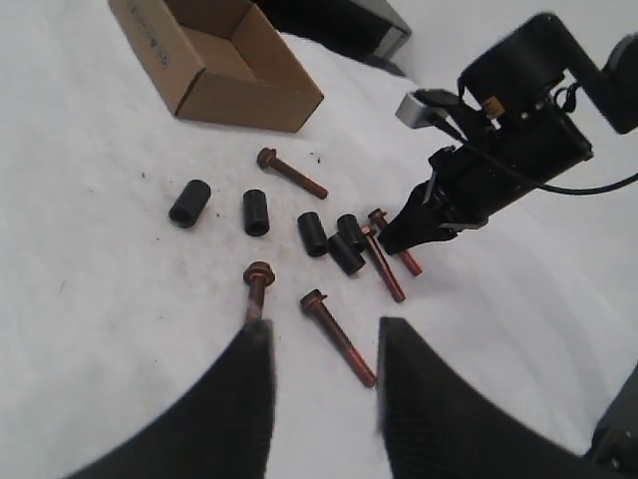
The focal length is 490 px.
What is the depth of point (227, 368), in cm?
9.1
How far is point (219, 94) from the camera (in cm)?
38.9
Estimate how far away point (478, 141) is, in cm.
35.0
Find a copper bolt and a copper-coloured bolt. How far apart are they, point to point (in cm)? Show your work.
Copper bolt: pixel (266, 159), depth ≈ 41.2 cm
Copper-coloured bolt: pixel (380, 259), depth ≈ 41.5 cm
Difference in the image plane ≈ 12.8 cm
Depth difference = 41.5 - 41.2 = 0.3 cm
Distance = √(difference in the image plane² + depth difference²) = √(12.8² + 0.3²) = 12.8 cm
